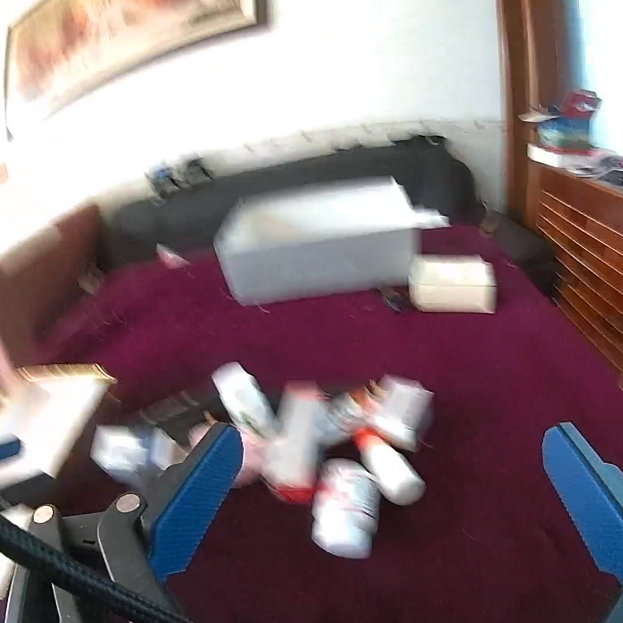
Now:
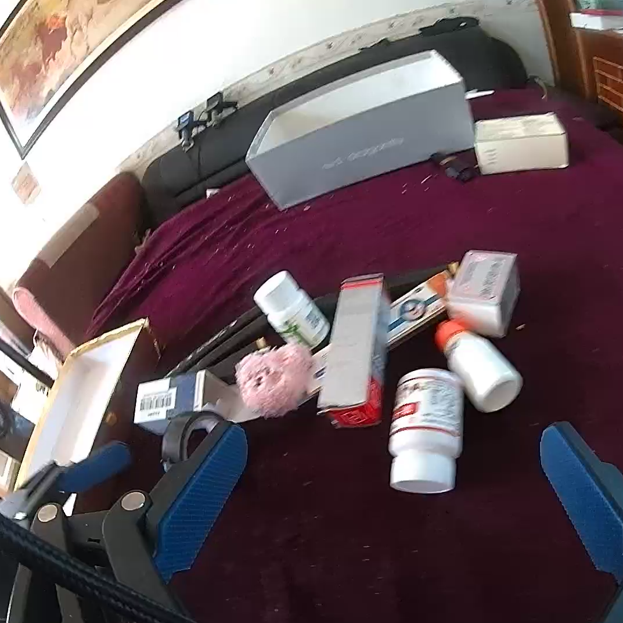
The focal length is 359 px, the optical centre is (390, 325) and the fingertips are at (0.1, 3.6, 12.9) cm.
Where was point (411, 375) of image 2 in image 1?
[342, 472]
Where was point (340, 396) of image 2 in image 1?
[286, 479]
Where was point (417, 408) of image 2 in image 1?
[346, 496]
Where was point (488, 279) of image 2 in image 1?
[408, 409]
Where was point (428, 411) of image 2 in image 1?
[354, 499]
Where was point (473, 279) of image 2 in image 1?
[396, 407]
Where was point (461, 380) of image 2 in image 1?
[378, 479]
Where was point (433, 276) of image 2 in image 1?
[364, 397]
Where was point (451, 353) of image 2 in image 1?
[372, 459]
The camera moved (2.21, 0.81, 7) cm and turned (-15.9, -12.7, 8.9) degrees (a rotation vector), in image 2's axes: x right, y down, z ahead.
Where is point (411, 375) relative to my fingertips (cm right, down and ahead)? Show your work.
Same point in image 1: (342, 472)
Lens distortion: too large to triangulate
Estimated depth ≈ 18.7 cm
Right of the camera = (x - centre x) · depth / focal length = (411 - 390) · 18.7 / 359 = 1.1 cm
Down from the camera = (y - centre y) · depth / focal length = (375 - 325) · 18.7 / 359 = 2.6 cm
From the fingertips = (right, down, depth) - fingertips = (1.1, 2.6, 18.7) - (0.1, 3.6, 12.9) = (1.0, -1.0, 5.8) cm
Is that point where the fingertips would close? no
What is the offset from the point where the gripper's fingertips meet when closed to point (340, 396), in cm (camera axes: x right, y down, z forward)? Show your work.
Same point in image 1: (286, 479)
Lens distortion: too large to triangulate
Estimated depth ≈ 18.3 cm
Right of the camera = (x - centre x) · depth / focal length = (340 - 390) · 18.3 / 359 = -2.5 cm
Down from the camera = (y - centre y) · depth / focal length = (396 - 325) · 18.3 / 359 = 3.6 cm
From the fingertips = (right, down, depth) - fingertips = (-2.5, 3.6, 18.3) - (0.1, 3.6, 12.9) = (-2.6, 0.0, 5.4) cm
Is that point where the fingertips would close? no
